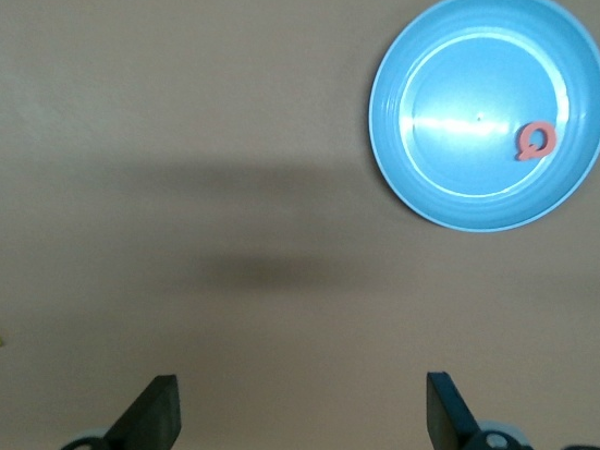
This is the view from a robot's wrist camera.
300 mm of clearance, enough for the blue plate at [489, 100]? Yep
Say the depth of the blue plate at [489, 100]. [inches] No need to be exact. 14 in
